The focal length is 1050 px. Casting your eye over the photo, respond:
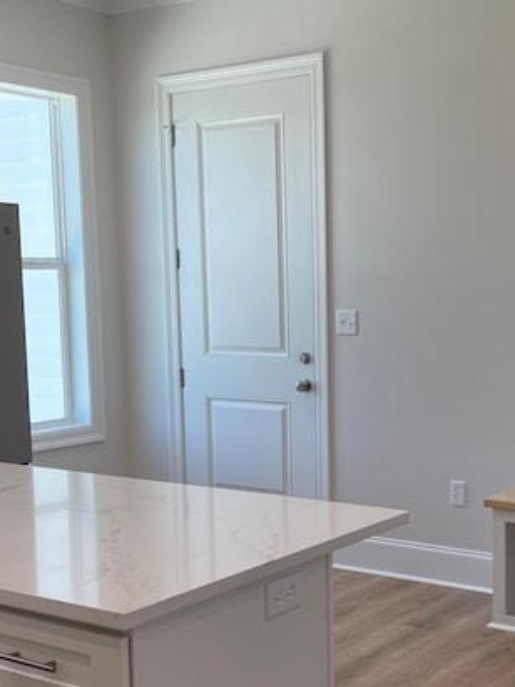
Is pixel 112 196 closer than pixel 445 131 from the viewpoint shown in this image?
No

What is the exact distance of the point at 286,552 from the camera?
1894 millimetres

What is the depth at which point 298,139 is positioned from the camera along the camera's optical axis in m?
4.95

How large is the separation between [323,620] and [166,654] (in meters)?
0.46

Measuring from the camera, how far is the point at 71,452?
210 inches

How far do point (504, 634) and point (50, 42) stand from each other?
346cm

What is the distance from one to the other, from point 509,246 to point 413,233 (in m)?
0.46

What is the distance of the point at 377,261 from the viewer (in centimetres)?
474

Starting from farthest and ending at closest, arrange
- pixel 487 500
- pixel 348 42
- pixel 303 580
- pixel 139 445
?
pixel 139 445
pixel 348 42
pixel 487 500
pixel 303 580

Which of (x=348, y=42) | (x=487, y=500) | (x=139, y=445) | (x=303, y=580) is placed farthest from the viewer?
(x=139, y=445)

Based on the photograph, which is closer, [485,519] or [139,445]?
[485,519]

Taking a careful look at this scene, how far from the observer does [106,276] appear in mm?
5559

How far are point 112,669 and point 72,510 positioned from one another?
772mm

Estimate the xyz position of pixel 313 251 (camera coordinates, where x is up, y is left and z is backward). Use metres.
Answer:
(0.42, -0.26, -4.93)

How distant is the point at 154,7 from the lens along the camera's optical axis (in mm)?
5429

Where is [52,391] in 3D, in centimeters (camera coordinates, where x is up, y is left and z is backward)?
(-25, 102, -535)

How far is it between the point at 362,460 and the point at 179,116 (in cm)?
196

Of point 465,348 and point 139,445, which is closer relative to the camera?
point 465,348

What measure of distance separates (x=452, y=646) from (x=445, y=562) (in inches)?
31.4

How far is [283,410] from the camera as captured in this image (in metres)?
5.08

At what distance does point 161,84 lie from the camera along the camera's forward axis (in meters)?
5.42

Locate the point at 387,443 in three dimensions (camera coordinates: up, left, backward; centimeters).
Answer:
(-46, -59, -473)

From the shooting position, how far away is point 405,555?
4.71 metres
